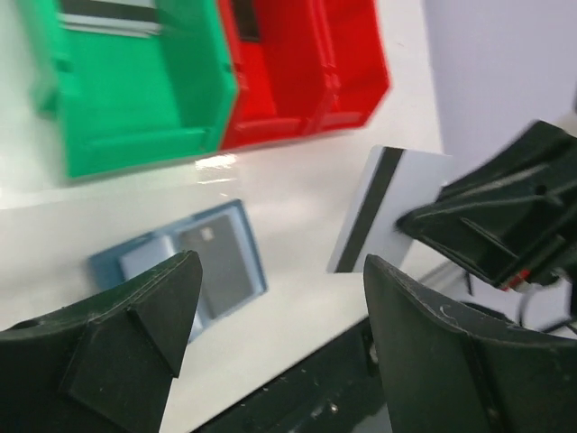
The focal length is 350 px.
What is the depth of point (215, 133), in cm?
28.9
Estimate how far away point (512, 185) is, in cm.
20.9
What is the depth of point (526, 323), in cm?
71.2
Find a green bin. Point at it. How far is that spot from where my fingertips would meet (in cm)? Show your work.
Where the fingertips would meet: pixel (281, 258), depth ≈ 15.0 cm
Green bin: pixel (132, 101), depth ≈ 28.7 cm
Forward = object depth - fingertip depth = 28.7 - 15.0 = 13.7 cm
Right of the fingertips ≈ -12.6 cm
Down from the fingertips ≈ -11.3 cm
Total distance = sqrt(forward^2 + right^2 + down^2) = sqrt(13.7^2 + (-12.6)^2 + (-11.3)^2) = 21.8 cm
